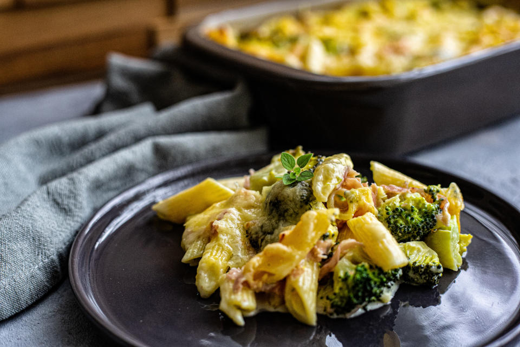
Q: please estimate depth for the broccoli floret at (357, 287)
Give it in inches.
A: around 14.7 inches
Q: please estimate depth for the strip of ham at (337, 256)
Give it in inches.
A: around 15.3 inches
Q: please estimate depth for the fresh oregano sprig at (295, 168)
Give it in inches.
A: around 16.4 inches
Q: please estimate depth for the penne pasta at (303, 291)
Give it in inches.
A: around 14.6 inches
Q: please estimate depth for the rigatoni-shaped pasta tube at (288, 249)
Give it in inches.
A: around 14.8 inches
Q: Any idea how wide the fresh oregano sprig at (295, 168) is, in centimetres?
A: around 1.8 centimetres
